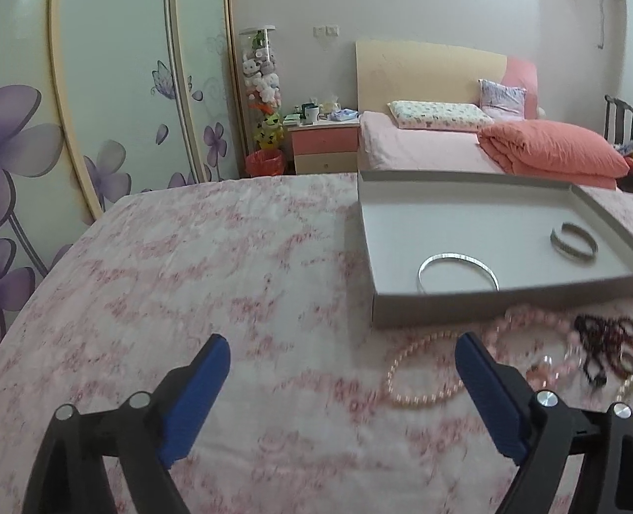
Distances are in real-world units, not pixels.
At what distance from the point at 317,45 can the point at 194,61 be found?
922 mm

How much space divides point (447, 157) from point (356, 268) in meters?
1.256

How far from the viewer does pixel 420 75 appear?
1784 millimetres

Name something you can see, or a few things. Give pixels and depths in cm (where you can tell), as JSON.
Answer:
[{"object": "pink floral cloth", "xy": [196, 281], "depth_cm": 26.5}, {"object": "open silver cuff", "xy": [574, 241], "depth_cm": 25.6}, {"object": "thin silver bangle", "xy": [458, 263]}, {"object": "orange quilt", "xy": [552, 151], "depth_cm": 91.4}, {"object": "pink bead bracelet", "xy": [536, 327]}, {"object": "small pearl strand", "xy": [418, 379]}]

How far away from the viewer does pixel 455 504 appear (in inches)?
4.06

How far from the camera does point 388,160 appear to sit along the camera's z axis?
127.9cm

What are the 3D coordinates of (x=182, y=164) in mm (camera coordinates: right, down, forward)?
(-671, -456, 1352)

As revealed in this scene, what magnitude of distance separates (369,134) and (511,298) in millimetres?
1652

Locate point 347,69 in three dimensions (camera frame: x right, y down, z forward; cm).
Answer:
(19.7, -134.4, 186.6)

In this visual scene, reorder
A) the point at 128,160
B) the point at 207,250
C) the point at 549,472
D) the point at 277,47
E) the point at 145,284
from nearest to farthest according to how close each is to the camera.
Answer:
1. the point at 549,472
2. the point at 145,284
3. the point at 207,250
4. the point at 128,160
5. the point at 277,47

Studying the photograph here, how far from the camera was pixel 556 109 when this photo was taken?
5.877ft

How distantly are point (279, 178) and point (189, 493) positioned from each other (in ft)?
1.314

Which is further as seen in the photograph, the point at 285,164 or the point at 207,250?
the point at 285,164

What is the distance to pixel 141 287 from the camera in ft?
0.867

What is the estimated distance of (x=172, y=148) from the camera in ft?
4.063

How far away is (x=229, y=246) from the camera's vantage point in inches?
12.01

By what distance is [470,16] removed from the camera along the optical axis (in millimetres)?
1488

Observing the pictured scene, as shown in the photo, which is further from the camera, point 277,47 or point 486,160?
point 277,47
